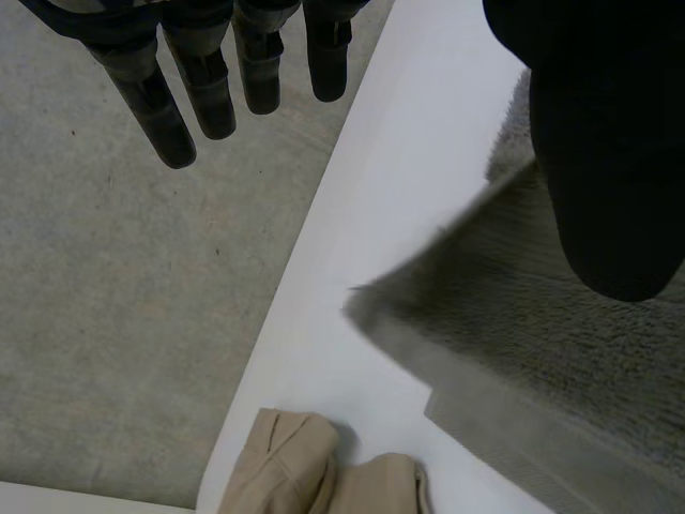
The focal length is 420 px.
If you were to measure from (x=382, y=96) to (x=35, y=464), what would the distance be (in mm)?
640

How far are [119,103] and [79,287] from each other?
0.242 meters

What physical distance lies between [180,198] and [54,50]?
224 millimetres

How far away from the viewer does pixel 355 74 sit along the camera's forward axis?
2.126 ft

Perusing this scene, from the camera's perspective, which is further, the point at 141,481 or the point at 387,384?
the point at 141,481

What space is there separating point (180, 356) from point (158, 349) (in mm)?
30

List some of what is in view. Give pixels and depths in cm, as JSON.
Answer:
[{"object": "grey floor", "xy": [128, 300], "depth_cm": 55.8}]

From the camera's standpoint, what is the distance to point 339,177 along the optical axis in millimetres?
548

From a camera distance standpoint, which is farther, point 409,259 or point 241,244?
point 241,244

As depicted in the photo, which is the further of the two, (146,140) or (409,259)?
(146,140)

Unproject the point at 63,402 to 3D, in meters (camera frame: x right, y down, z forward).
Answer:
(-0.363, 0.183, 0.540)

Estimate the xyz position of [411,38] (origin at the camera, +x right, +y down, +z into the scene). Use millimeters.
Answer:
(81, -265, 497)

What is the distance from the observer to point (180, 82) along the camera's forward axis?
0.556m

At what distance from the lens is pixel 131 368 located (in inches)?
22.28

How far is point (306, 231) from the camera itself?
0.600 metres

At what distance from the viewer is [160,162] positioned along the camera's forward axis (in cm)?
55.9

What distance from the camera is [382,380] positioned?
0.907 ft

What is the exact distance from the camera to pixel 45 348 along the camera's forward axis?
1.731 feet
